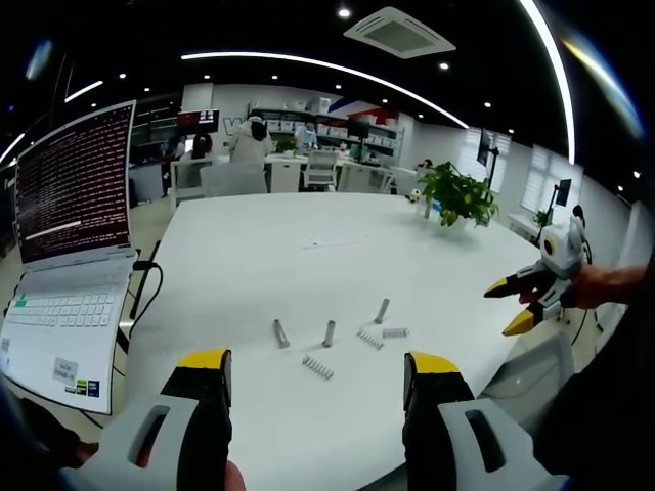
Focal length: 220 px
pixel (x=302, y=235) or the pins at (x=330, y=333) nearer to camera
the pins at (x=330, y=333)
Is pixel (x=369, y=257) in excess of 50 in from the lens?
no
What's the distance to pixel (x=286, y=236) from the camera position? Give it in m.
0.691 m
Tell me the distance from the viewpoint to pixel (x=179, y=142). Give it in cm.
383.7 cm
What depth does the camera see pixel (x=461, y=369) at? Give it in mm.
302 mm
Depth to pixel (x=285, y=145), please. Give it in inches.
131.8 in
